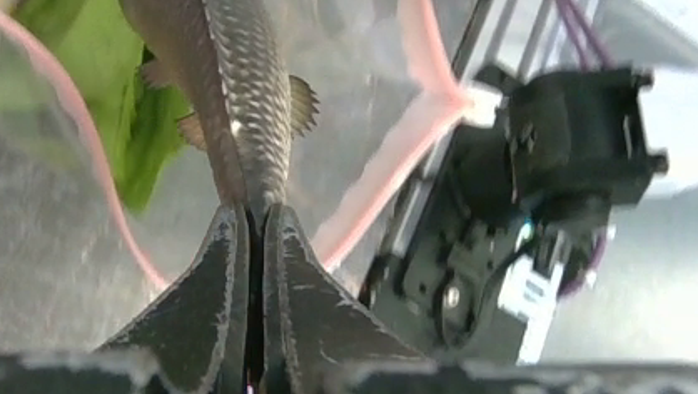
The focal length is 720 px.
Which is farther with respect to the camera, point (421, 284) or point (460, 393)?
point (421, 284)

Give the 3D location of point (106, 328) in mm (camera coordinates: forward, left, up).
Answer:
(398, 136, -73)

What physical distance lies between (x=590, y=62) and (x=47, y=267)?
0.451 meters

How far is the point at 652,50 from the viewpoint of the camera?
0.649 m

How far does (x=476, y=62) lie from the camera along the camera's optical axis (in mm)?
559

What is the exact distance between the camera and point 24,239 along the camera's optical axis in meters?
0.387

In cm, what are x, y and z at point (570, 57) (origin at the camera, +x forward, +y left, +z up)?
(60.1, -17.8, 11.4)

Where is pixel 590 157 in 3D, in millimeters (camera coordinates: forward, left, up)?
(395, -125, 22)

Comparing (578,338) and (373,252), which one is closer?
(373,252)

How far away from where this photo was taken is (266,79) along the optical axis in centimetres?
14.7

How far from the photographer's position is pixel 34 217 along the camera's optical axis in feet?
1.285

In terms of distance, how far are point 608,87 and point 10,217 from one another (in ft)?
1.101

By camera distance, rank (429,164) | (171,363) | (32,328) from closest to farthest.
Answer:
1. (171,363)
2. (32,328)
3. (429,164)

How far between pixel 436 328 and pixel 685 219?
0.256 metres

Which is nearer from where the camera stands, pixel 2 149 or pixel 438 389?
pixel 438 389

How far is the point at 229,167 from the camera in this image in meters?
0.139

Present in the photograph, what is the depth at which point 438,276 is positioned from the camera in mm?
493

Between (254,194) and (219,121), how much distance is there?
1.8 centimetres

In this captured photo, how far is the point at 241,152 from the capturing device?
0.137 meters

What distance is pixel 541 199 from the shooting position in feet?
1.378

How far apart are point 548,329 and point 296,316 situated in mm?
469

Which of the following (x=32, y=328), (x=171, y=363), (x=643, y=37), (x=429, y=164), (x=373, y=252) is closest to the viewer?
(x=171, y=363)

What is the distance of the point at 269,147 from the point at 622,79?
0.312 m
